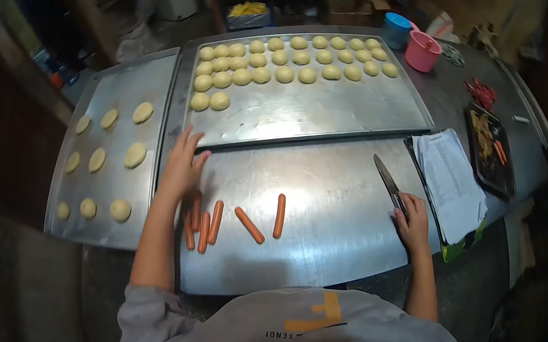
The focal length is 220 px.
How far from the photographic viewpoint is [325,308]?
0.249 metres

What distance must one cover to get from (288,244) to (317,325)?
0.225 metres

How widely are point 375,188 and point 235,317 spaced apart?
1.313ft

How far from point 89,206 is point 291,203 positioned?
53.4cm

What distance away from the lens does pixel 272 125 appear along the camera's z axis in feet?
1.816

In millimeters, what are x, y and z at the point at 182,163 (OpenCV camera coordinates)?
(-157, -13, 359)

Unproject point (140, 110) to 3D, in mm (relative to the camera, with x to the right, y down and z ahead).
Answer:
(-401, -181, 562)

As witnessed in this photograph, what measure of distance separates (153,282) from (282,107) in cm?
51.2

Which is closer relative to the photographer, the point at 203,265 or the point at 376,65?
the point at 203,265

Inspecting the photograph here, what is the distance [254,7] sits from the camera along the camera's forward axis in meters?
1.459

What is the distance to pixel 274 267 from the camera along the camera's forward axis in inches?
16.51

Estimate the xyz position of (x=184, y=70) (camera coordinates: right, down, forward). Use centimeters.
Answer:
(-32.4, -36.9, 70.7)

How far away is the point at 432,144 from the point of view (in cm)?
50.2

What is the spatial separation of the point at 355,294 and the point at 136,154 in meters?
0.581

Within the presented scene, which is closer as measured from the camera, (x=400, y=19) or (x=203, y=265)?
(x=203, y=265)

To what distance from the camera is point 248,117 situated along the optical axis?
56.8 cm

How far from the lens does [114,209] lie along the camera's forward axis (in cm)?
42.2

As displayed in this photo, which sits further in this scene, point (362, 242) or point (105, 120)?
point (105, 120)

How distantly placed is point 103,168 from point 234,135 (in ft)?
1.357

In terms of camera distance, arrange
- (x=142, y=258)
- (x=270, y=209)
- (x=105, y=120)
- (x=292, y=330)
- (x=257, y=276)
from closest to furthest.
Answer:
(x=292, y=330)
(x=142, y=258)
(x=257, y=276)
(x=270, y=209)
(x=105, y=120)

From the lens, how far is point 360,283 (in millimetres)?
1202

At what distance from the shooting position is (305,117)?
1.845 feet

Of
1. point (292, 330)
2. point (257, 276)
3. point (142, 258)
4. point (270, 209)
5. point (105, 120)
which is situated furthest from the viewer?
point (105, 120)
